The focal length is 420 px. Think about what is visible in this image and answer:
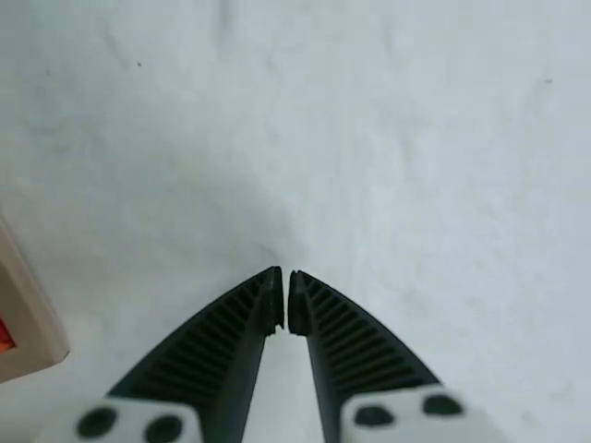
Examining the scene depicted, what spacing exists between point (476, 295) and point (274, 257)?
0.251 feet

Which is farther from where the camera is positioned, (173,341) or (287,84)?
(287,84)

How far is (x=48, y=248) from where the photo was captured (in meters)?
0.134

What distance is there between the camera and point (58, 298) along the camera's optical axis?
13.9cm

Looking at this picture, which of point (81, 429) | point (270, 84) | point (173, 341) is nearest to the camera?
point (81, 429)

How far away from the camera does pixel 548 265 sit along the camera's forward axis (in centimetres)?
15.4

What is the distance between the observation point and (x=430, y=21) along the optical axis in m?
0.127

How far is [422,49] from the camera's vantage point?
13.1 centimetres

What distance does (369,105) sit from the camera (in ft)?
0.438

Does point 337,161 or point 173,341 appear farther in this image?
point 337,161

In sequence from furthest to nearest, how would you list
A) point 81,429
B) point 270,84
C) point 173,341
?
point 270,84
point 173,341
point 81,429

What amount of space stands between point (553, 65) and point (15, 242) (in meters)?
0.180

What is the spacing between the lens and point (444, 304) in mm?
154

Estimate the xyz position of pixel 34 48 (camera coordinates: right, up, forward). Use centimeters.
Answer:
(-7.3, 4.8, 12.0)

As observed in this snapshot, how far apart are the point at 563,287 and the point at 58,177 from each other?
17.9 centimetres

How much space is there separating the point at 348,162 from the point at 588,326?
0.114 m

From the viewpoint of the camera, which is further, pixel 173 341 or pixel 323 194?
pixel 323 194

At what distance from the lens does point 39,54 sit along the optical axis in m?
0.120

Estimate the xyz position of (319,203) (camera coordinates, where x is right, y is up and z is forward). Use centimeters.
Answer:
(1.0, 0.4, 13.8)

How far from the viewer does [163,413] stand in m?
0.075

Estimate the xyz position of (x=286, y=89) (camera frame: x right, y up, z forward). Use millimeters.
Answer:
(-1, 39, 130)

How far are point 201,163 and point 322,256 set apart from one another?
1.98 inches

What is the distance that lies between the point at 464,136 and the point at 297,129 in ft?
0.183
